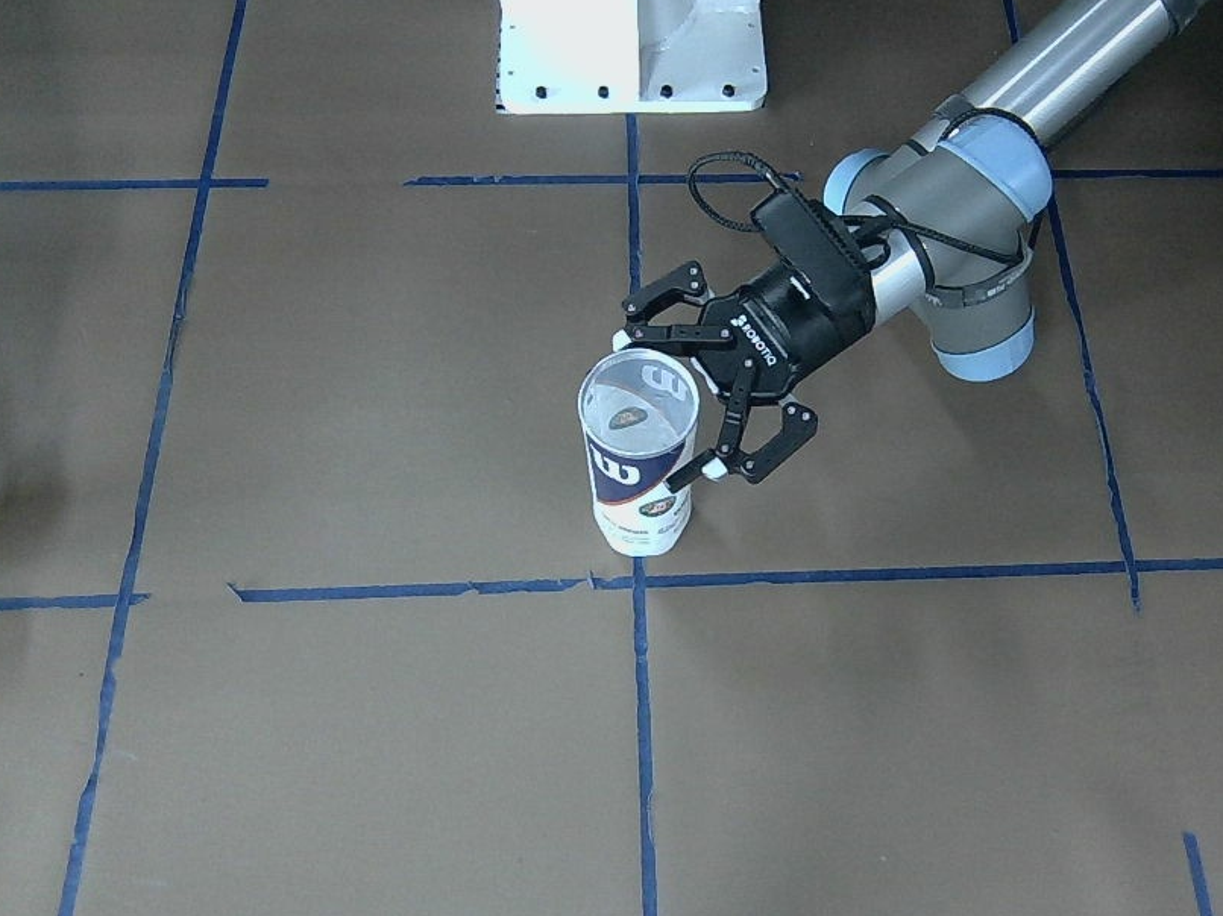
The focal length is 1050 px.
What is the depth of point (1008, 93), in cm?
80.9
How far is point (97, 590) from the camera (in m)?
0.814
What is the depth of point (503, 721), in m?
0.787
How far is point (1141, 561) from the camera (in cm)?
86.4
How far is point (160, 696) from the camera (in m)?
0.782
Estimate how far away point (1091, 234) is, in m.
0.995
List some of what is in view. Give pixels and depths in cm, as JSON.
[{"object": "white pedestal column base", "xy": [606, 8], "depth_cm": 99.8}]
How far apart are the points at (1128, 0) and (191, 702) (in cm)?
87.5
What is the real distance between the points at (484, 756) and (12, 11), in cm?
89.8
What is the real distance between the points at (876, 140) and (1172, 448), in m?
0.402
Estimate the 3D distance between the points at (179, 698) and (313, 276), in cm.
37.4
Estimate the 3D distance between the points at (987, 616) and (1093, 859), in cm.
19.1
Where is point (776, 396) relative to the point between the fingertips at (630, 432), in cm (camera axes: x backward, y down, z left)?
1.1, -2.3, -9.5
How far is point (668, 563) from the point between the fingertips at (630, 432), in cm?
18.4
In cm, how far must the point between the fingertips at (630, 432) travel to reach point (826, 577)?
24.1
